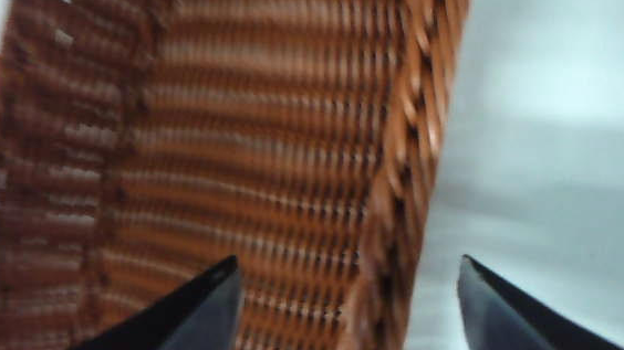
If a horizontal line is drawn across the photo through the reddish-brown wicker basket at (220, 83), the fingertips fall below it.
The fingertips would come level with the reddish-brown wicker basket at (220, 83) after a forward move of 11.7 cm.
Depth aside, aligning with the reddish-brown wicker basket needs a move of 6.0 cm left and 2.7 cm up.
